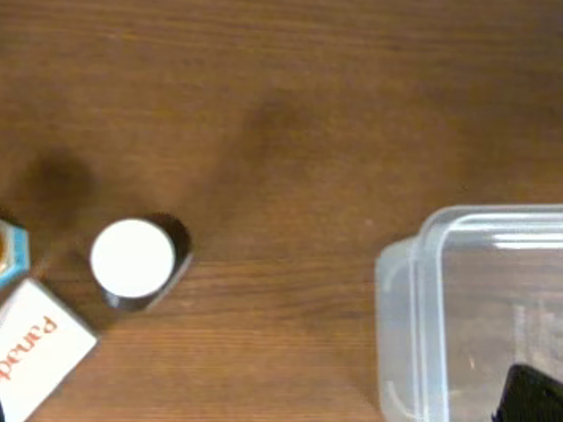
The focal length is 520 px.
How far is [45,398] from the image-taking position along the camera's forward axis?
28.4 cm

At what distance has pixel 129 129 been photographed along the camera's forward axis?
12.36 inches

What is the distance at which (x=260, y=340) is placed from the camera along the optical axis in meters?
0.308

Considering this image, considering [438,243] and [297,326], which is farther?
[297,326]

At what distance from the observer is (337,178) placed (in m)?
0.330

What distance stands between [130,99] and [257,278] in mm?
136

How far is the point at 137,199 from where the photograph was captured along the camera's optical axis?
12.14 inches

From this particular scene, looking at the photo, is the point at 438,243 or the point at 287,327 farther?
the point at 287,327

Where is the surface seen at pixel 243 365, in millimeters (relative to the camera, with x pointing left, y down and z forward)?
(23, 92, 304)

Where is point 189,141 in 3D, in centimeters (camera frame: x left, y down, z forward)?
(5.7, -4.3, 31.9)

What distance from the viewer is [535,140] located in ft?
1.166

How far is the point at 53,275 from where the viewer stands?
11.59 inches

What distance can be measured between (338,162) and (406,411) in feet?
0.520

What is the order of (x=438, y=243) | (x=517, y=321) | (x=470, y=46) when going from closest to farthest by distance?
(x=438, y=243), (x=517, y=321), (x=470, y=46)

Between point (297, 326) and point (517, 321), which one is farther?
point (517, 321)

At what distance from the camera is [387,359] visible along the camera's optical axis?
1.045 feet

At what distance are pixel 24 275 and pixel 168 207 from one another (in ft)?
0.302

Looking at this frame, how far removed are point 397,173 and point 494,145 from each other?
0.071 meters

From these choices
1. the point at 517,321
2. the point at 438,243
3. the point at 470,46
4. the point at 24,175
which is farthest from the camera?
the point at 470,46

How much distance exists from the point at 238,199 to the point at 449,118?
15.1cm

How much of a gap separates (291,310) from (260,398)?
55 mm

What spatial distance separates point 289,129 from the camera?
33.0 centimetres

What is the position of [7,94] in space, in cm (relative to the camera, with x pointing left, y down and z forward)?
(16.8, -7.1, 30.6)
